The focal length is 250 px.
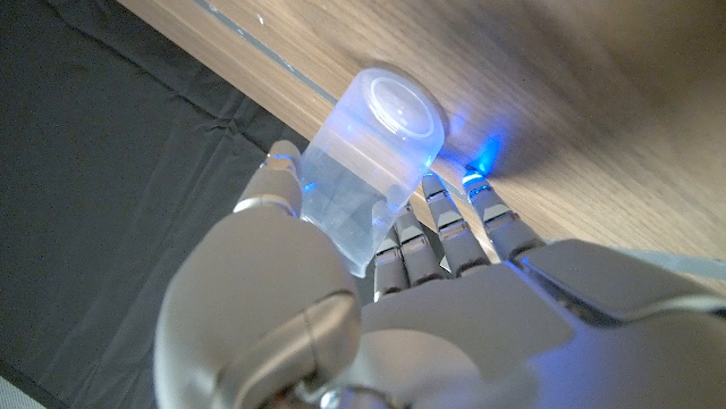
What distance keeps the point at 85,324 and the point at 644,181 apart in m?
0.947

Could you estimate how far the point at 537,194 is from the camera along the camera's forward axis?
14.9 centimetres

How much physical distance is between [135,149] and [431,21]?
0.707 metres

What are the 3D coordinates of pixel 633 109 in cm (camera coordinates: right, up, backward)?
(8.1, 3.0, -7.5)

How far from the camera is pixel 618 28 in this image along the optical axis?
62 millimetres

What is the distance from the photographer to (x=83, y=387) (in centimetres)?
60.5

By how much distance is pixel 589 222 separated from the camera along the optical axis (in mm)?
138

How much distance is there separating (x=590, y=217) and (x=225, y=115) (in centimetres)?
62.3

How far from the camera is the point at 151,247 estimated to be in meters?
0.582

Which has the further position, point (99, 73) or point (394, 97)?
point (99, 73)

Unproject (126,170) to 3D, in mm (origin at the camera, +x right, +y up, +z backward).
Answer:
(-532, 95, -563)

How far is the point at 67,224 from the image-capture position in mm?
575

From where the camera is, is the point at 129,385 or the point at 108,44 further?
the point at 129,385

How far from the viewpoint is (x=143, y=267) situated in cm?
58.6

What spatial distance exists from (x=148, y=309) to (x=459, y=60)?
784 mm

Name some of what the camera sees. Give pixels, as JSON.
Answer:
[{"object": "cup", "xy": [369, 159]}]

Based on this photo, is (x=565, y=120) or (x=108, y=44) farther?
(x=108, y=44)

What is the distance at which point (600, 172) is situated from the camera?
104 millimetres
